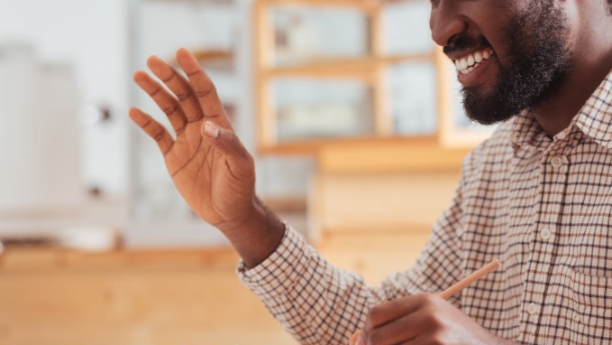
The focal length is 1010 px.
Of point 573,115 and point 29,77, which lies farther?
point 29,77

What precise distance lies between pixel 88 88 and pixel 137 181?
101 cm

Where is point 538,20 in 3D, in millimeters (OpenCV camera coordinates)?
(259, -170, 1131)

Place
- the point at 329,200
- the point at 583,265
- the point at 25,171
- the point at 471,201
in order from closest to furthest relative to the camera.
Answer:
the point at 583,265, the point at 471,201, the point at 329,200, the point at 25,171

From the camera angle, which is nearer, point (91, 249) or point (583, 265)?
point (583, 265)

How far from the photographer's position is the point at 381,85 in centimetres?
297

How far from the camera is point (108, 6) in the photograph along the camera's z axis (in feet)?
14.4

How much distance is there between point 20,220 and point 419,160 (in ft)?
5.14

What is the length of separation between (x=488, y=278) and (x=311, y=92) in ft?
6.26

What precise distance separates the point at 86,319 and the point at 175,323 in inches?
13.2

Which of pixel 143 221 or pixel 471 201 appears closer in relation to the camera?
pixel 471 201

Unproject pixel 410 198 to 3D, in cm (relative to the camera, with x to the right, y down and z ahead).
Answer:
(29, 7, 284)

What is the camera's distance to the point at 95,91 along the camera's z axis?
14.3 feet

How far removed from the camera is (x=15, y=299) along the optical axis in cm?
334

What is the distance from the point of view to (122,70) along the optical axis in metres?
4.38

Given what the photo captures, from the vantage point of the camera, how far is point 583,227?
1.08 m

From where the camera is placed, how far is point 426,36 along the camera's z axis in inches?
133

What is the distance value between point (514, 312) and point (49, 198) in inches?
111

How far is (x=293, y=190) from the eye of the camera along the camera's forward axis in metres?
3.35

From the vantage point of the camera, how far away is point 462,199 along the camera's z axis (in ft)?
4.36

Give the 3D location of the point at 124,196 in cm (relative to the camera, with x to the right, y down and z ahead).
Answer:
(-68, 9, 379)

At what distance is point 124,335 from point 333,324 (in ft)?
6.56

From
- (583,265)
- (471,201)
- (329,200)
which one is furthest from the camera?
(329,200)
